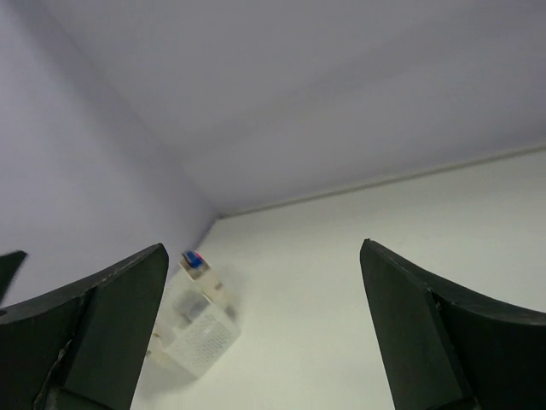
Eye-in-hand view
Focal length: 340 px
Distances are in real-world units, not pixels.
- Distance from point (142, 57) to point (70, 307)?
- 906 millimeters.
- Distance from point (274, 281) to point (520, 233)?
- 456 millimeters.
- Distance from point (267, 39) to point (173, 248)?
- 634 millimeters.
- Verify: point (274, 281) has smaller depth from the camera than point (520, 233). Return a boolean.
- False
